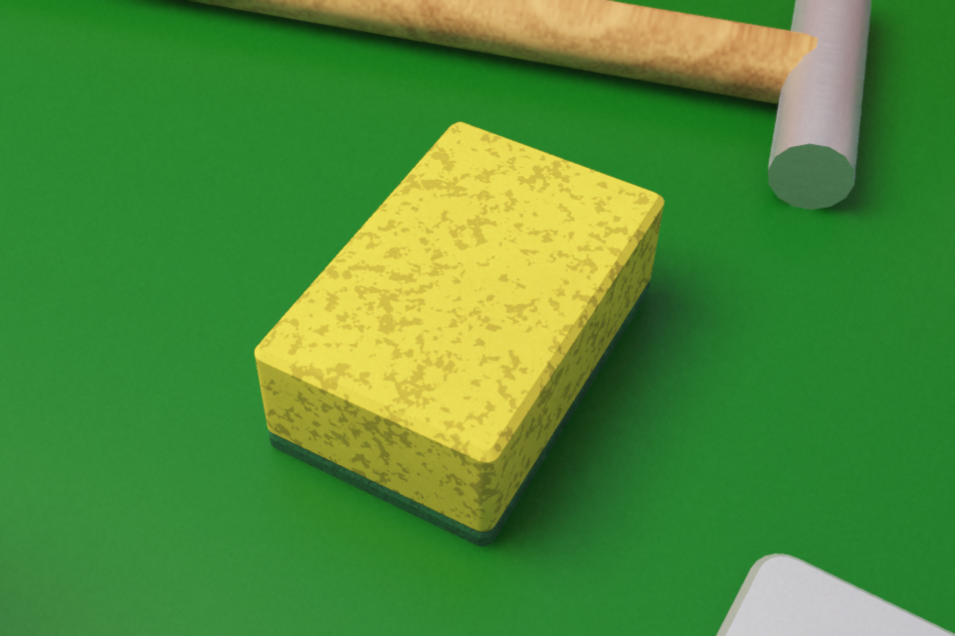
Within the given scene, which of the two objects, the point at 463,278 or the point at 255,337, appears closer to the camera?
the point at 463,278

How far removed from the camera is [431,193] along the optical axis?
0.35m

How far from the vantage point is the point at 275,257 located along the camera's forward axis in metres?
0.39

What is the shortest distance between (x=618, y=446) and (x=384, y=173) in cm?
13.0

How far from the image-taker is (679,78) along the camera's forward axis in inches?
17.06

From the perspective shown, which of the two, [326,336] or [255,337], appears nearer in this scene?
[326,336]

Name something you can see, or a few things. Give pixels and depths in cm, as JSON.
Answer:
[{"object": "sponge", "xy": [461, 329], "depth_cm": 31.5}]

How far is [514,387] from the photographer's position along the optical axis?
30.2cm

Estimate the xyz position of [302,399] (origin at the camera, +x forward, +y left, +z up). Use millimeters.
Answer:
(312, 43, -20)

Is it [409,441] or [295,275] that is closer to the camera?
[409,441]

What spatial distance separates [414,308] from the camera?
31.9cm

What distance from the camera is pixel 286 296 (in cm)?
37.5

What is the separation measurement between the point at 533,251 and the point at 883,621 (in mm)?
126

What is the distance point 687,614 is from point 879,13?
0.904 feet

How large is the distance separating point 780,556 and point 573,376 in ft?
0.23

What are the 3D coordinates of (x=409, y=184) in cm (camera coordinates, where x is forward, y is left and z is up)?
(35.0, 1.9, 3.7)

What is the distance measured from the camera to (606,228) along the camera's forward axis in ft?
1.11

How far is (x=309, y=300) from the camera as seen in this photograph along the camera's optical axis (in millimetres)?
320
